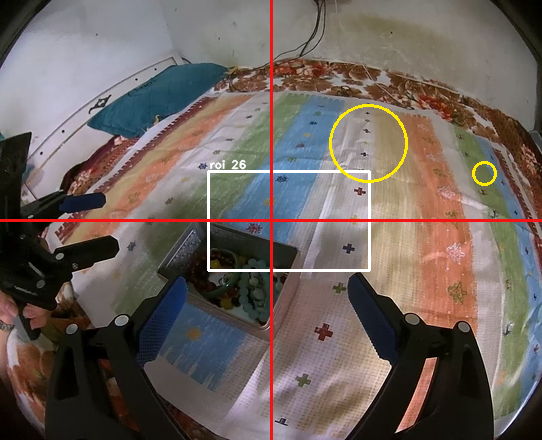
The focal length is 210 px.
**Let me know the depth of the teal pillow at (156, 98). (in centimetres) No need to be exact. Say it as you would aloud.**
Sixty-six centimetres

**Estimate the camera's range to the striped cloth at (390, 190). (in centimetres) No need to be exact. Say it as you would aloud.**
Thirty-two centimetres

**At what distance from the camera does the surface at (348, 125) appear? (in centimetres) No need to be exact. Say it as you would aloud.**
Forty-seven centimetres

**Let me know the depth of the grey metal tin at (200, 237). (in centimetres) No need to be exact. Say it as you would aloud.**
Twenty-seven centimetres

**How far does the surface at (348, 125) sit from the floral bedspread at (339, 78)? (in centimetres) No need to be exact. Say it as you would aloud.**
Forty-two centimetres

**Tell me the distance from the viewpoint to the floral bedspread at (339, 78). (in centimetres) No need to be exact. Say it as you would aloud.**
Sixty-nine centimetres

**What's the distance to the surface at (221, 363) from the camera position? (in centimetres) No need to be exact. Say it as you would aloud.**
Nineteen centimetres

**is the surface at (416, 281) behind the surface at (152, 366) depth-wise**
Yep

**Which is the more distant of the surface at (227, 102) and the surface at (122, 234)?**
The surface at (227, 102)

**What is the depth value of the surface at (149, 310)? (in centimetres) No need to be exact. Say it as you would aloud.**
Seven centimetres

